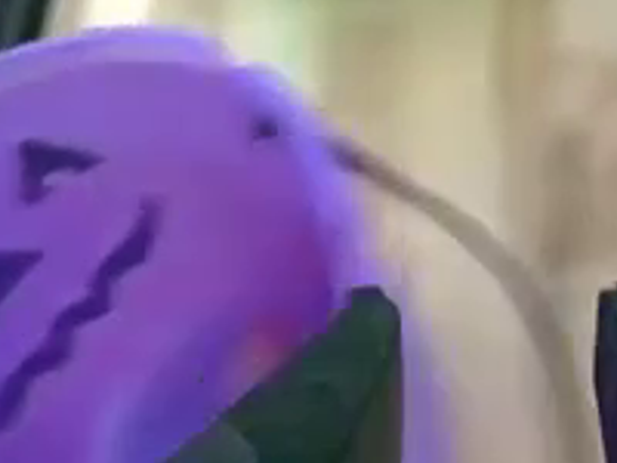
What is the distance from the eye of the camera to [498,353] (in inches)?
13.17

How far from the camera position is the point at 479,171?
1.197ft

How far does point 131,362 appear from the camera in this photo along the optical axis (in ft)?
1.223

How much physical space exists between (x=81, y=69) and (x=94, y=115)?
0.021 meters

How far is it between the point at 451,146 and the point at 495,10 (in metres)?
0.063

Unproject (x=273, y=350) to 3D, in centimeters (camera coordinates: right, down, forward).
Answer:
(-1.1, 4.1, 35.6)

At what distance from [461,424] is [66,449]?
0.445ft

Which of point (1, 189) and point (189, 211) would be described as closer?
point (1, 189)

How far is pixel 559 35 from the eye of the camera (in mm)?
376

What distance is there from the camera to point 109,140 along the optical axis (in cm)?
30.8

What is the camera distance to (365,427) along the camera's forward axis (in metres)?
0.077

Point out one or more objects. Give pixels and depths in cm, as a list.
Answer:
- purple bucket [32,334]: 35.1 cm

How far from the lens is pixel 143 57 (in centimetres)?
27.0

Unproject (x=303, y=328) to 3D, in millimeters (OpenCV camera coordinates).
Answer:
(-1, 34, 359)

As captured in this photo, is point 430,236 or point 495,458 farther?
point 430,236

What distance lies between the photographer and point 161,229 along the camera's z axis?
0.346 metres

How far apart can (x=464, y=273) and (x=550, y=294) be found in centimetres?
3.2

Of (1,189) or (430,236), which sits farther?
(430,236)
